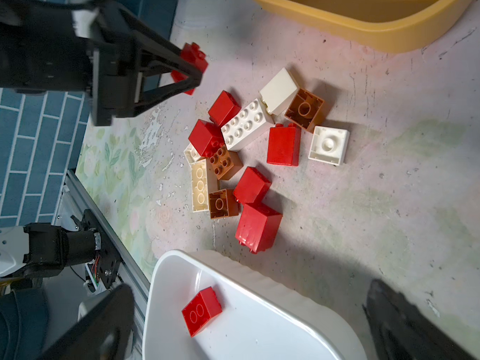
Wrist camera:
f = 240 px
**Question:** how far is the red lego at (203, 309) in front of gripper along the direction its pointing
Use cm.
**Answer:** 12.0 cm

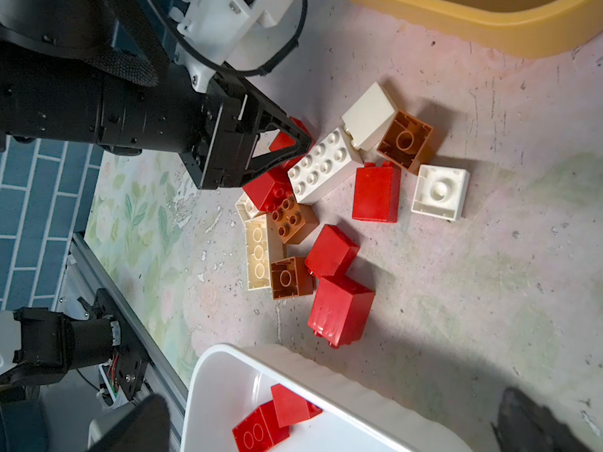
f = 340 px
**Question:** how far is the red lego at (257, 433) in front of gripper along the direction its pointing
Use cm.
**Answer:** 11.9 cm

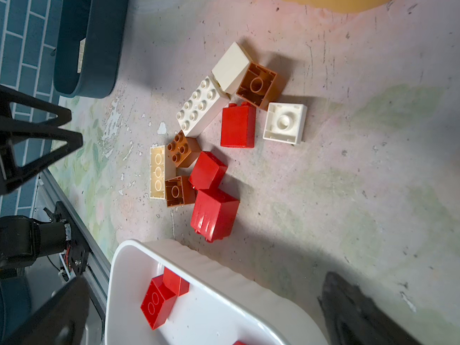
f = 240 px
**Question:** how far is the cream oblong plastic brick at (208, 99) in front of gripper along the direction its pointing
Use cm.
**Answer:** 19.9 cm

